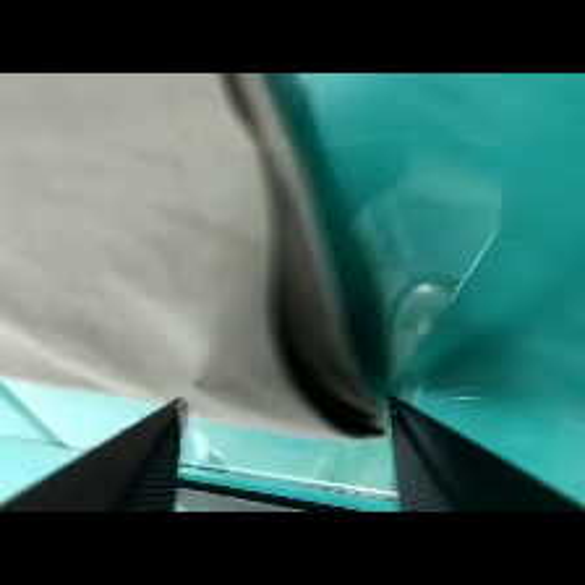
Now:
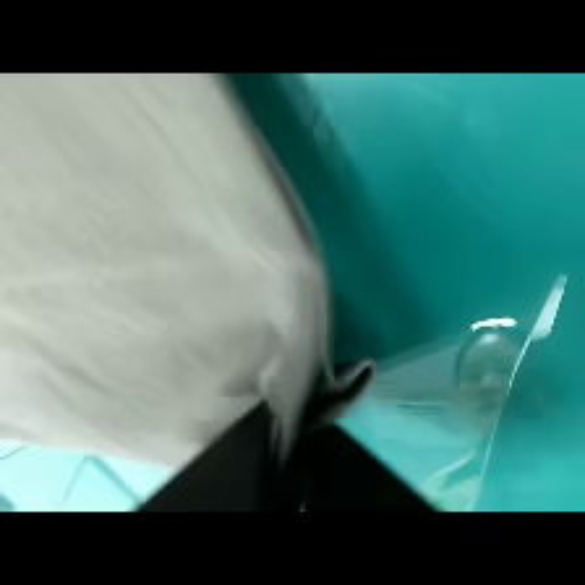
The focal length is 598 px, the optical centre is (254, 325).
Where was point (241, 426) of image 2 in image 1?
on the gripper
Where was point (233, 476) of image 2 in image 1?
on the gripper
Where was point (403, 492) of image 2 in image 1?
on the gripper
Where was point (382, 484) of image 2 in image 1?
on the gripper
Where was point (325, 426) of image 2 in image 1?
on the gripper
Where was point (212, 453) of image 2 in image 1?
on the gripper
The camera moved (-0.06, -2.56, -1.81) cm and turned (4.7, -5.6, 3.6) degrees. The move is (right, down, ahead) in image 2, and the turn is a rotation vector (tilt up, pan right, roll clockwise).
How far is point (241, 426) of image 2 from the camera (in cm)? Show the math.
In image 1: it moves with the camera, so can't triangulate
Depth by eye ≈ 14.3 cm
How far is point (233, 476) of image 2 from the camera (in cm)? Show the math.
In image 1: it moves with the camera, so can't triangulate
Depth by eye ≈ 11.7 cm
